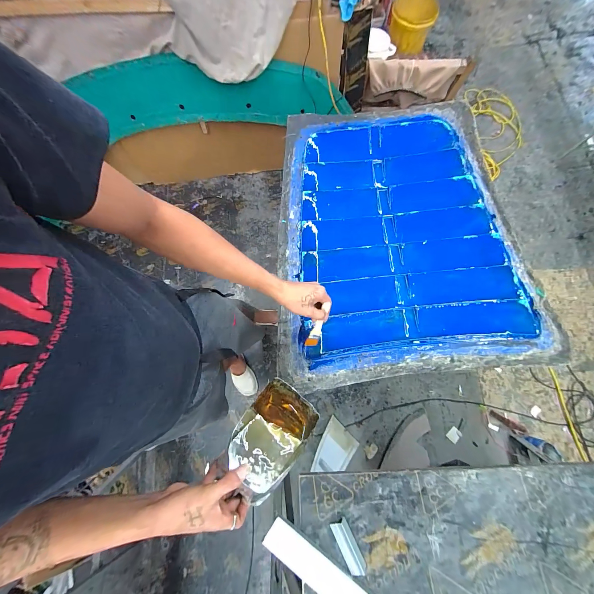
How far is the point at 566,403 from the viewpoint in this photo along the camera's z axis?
1.319 meters

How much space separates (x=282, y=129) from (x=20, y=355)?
1.491 metres

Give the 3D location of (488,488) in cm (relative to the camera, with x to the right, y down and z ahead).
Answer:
(37.1, 37.1, 48.4)

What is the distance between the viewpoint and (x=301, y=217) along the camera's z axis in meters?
0.697

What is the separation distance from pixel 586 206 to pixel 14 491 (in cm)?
255.9

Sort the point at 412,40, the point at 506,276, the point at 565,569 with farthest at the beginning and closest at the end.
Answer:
1. the point at 412,40
2. the point at 506,276
3. the point at 565,569

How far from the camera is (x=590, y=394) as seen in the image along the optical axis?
4.345 feet

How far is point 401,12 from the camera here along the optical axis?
1.511 metres

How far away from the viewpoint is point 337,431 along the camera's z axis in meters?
1.295

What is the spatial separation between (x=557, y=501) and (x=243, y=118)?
65.72 inches

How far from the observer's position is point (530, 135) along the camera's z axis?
1.736 metres

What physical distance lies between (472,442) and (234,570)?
127.5 centimetres

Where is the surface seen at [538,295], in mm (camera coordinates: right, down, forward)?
(611, -4, 633)

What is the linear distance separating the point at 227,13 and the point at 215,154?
0.647 m

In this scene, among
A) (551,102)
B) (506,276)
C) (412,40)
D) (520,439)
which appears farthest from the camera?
(551,102)

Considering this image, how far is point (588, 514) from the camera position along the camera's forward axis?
474mm

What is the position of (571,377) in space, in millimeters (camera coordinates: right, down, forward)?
(1474, 432, 1342)

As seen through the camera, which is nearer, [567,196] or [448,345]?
[448,345]

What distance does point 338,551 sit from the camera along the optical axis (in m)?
0.461

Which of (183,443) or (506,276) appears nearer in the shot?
(506,276)

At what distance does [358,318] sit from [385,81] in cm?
124.0

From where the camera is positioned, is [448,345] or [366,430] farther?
[366,430]

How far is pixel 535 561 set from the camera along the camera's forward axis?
461 millimetres
